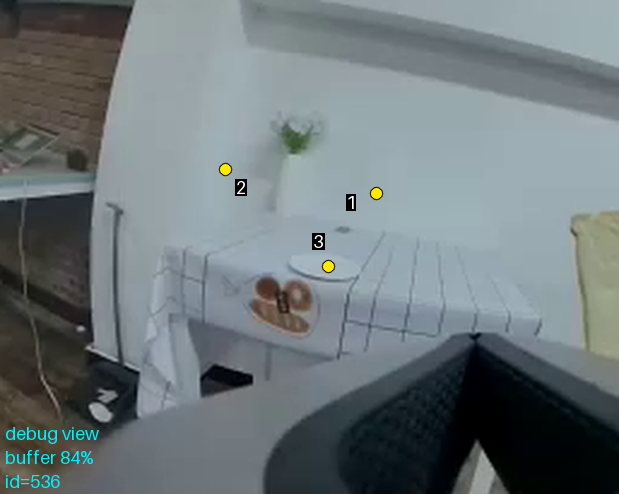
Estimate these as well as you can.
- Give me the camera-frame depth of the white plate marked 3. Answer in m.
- Approx. 0.836 m.
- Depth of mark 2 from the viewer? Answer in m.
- Approx. 1.463 m.
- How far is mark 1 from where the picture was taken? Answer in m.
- Approx. 1.294 m.
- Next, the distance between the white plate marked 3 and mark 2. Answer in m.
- Approx. 0.795 m.
